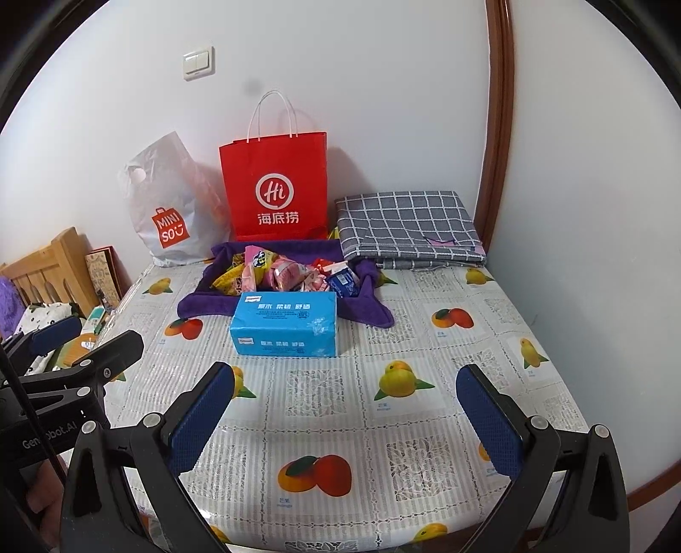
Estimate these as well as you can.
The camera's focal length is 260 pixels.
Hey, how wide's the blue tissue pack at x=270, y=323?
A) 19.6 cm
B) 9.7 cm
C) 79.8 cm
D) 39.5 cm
B

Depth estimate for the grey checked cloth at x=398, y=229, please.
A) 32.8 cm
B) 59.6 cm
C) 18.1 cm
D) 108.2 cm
B

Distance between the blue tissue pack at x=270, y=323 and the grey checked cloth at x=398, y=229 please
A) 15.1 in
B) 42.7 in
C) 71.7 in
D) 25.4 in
A

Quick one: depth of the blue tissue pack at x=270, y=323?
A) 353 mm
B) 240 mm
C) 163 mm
A

